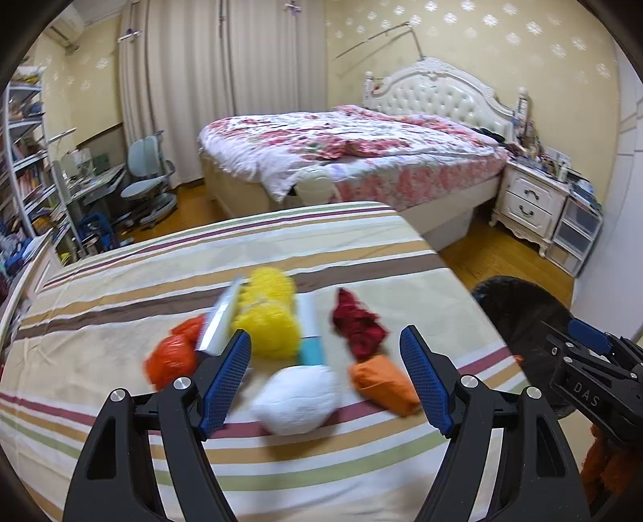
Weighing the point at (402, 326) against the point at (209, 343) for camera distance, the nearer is the point at (209, 343).
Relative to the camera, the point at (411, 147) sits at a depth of 82.9 centimeters.
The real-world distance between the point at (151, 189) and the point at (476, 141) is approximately 251.4 centimeters.
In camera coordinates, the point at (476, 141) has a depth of 117.6 centimeters.
